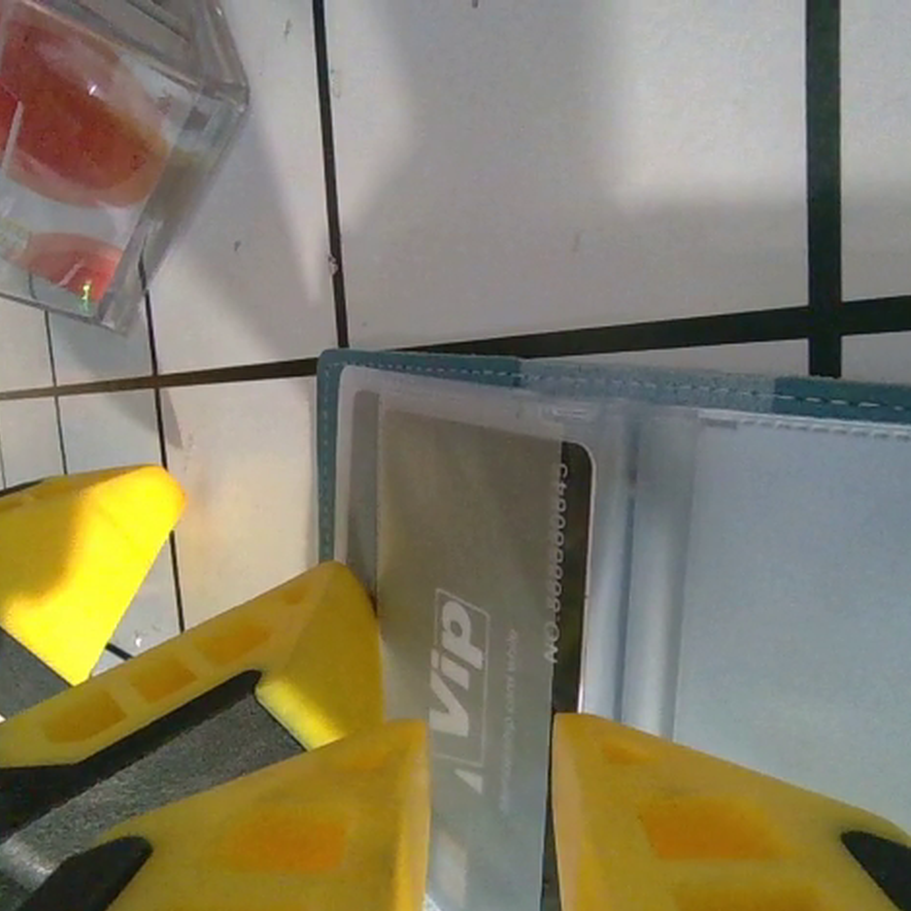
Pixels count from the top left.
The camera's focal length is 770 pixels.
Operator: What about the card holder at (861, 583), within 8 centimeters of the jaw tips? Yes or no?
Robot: yes
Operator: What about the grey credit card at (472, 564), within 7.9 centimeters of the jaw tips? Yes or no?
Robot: yes
